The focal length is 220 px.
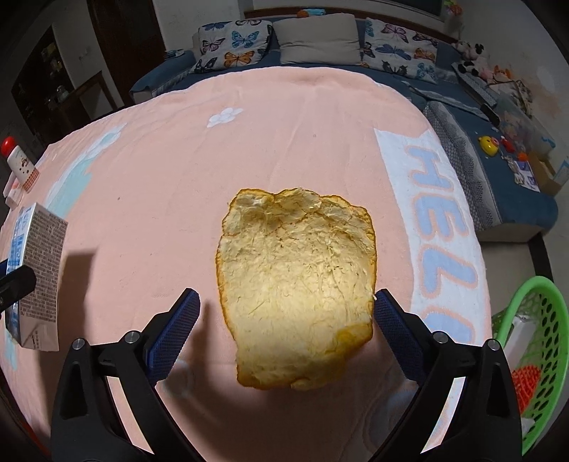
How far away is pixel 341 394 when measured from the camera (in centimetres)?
9.1

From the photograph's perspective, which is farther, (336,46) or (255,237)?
(336,46)

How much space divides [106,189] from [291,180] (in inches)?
8.67

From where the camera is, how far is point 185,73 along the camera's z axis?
123.3cm

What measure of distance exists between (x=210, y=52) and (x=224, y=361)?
1.829 metres

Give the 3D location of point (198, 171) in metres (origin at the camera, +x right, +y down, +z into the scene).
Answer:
(-0.080, -0.052, 0.183)

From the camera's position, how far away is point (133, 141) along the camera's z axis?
0.773ft

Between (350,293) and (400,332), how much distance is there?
31 millimetres

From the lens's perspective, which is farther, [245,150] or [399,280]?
[245,150]

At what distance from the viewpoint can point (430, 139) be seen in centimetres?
19.9

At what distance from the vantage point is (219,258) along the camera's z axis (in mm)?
114

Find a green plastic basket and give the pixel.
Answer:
(526, 355)

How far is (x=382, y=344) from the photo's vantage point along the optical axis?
0.341 feet

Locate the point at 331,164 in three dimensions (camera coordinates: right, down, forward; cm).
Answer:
(3.8, -5.4, 17.5)

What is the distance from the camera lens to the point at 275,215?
115 mm

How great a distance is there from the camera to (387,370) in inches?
3.75

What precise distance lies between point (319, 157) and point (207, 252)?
118 mm

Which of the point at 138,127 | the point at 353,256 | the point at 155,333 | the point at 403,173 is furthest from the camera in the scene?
the point at 138,127
